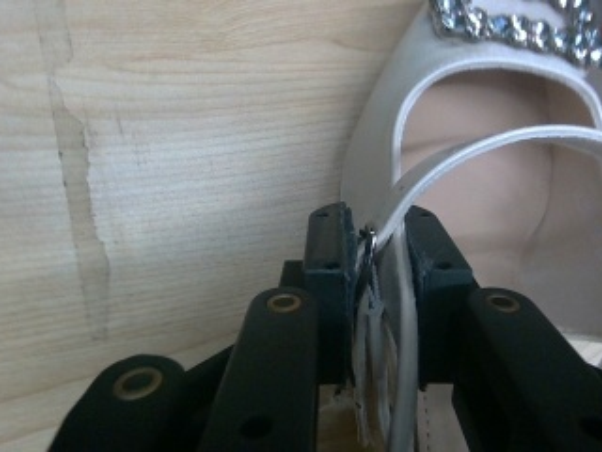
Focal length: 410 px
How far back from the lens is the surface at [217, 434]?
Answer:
4.9 cm.
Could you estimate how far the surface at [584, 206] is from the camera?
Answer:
14.4 cm.
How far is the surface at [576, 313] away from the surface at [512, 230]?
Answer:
3.6 cm.
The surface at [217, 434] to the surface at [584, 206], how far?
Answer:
15.2 cm.
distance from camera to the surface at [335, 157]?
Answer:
15.1 cm.
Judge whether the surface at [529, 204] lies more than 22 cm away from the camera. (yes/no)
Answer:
No.
